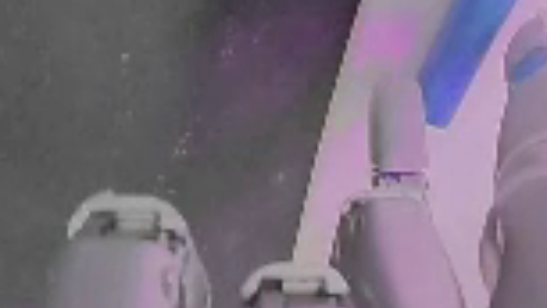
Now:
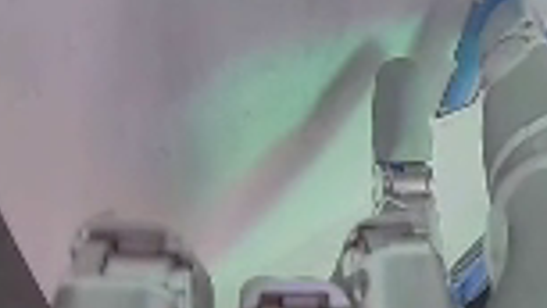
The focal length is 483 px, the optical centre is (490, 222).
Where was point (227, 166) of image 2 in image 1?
[478, 84]
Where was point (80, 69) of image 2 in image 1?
out of view
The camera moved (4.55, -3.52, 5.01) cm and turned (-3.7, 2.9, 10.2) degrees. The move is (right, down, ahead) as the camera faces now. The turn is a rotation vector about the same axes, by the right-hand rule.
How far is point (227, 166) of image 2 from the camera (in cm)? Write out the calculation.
Match in image 1: (478, 84)
Lens distortion: too large to triangulate
Depth by eye ~ 10.9 cm
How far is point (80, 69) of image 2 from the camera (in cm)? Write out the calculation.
Match in image 1: out of view, so can't triangulate
Depth by eye ~ 6.3 cm
